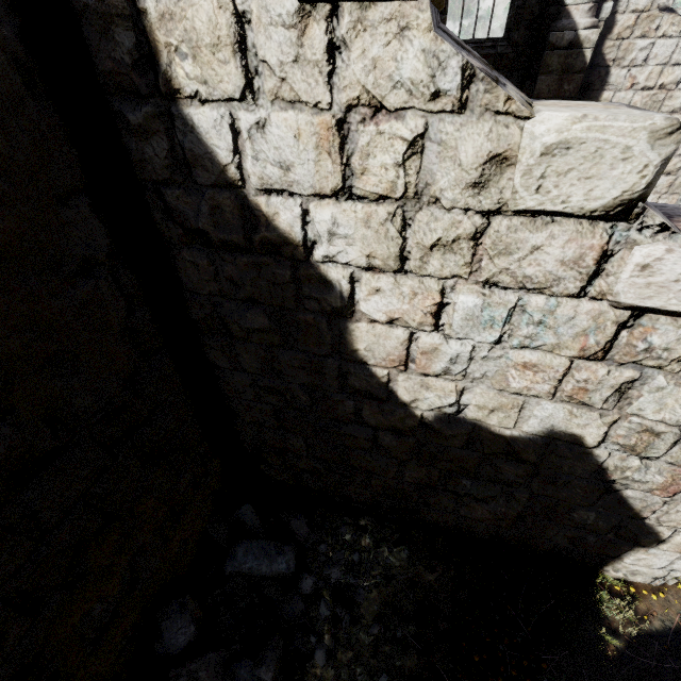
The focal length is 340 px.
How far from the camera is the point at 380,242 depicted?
7.39 ft

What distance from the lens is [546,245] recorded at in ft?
6.56

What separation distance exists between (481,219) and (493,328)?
817mm

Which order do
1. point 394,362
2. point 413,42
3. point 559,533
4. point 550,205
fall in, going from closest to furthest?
point 413,42
point 550,205
point 394,362
point 559,533

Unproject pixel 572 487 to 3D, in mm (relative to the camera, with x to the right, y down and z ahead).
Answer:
(2304, 1461, 3375)

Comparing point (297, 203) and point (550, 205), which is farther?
point (297, 203)

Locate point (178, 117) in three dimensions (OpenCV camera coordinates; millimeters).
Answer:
(-988, -1358, 2074)

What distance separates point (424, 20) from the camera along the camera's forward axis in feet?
4.98

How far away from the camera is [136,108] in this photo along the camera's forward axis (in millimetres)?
2102

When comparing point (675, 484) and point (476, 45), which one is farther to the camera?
point (476, 45)

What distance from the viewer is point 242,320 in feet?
10.1

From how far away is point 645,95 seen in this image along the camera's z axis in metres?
8.49

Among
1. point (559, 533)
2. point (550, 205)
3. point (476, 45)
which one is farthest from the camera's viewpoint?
point (476, 45)

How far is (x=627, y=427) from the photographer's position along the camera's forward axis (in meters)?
2.71

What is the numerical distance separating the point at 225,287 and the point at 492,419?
2625 mm

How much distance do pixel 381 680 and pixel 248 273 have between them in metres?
4.45

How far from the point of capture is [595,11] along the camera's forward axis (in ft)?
24.9

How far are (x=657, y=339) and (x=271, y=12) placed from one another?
9.51ft

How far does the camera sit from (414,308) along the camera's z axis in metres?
2.52

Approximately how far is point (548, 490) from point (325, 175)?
145 inches

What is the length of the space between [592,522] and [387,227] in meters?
3.90

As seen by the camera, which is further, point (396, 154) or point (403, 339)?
point (403, 339)

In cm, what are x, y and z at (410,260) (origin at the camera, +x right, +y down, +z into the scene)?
(47, -54, 228)
